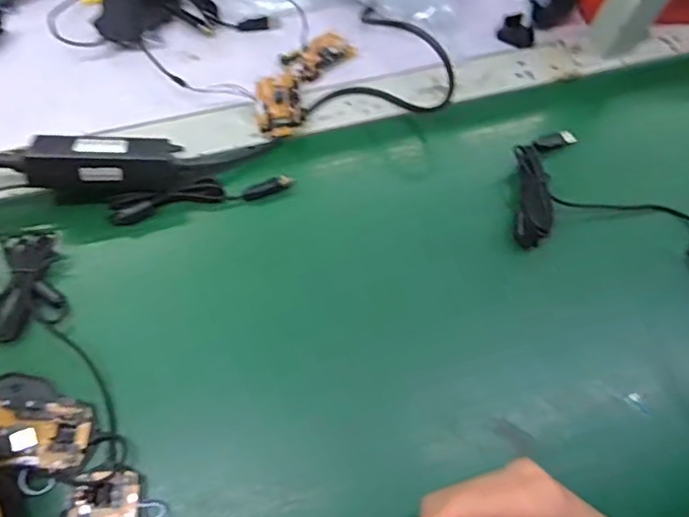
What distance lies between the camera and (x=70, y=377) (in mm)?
415

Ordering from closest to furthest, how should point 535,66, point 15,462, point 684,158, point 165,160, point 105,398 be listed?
point 15,462, point 105,398, point 165,160, point 535,66, point 684,158

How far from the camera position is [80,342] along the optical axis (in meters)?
0.419

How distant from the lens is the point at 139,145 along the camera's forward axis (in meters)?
0.482

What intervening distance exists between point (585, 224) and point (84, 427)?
45.2 centimetres

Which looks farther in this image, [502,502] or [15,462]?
[15,462]

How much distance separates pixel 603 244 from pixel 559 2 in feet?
1.017

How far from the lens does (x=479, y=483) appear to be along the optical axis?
12.92 inches

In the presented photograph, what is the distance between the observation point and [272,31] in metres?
0.606

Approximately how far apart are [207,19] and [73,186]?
25.2cm

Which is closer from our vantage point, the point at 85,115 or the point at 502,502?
the point at 502,502

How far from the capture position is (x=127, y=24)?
0.562 m

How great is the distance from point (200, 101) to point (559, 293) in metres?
0.401

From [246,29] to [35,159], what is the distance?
271mm

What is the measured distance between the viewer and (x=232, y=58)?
1.957 ft

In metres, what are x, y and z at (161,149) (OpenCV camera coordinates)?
(-0.160, -0.094, 0.484)

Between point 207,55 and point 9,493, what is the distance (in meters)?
0.440

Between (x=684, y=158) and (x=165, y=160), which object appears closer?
(x=165, y=160)

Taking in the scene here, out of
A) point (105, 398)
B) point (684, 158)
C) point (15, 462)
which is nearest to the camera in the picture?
point (15, 462)

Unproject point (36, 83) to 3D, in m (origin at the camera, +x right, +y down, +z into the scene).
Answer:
(-0.312, -0.177, 0.554)

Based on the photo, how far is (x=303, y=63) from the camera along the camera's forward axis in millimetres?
582

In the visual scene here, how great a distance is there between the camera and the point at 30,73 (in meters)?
0.554

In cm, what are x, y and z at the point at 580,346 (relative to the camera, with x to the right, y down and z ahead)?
(22.7, 8.5, 58.0)
